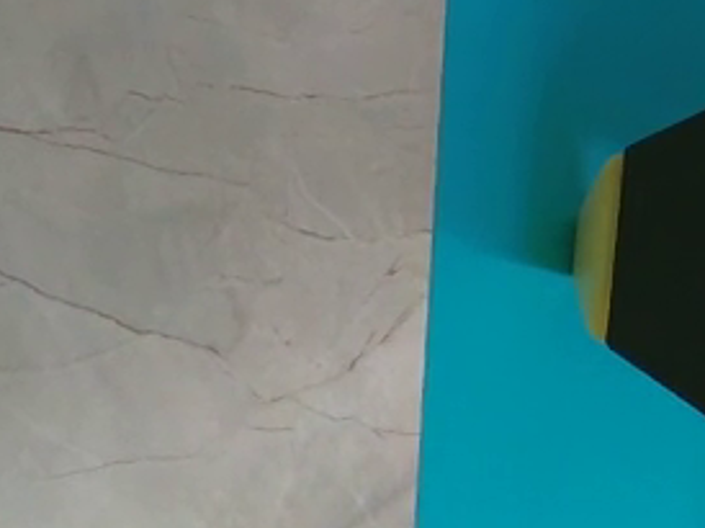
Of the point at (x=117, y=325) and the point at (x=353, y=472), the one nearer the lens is the point at (x=117, y=325).
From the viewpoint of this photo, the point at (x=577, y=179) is 22 centimetres away.
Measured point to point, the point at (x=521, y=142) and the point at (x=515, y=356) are 4 centimetres apart.
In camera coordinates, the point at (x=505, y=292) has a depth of 20 centimetres.
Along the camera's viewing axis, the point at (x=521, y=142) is 21 centimetres out.
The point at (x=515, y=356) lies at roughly 21 centimetres from the camera.
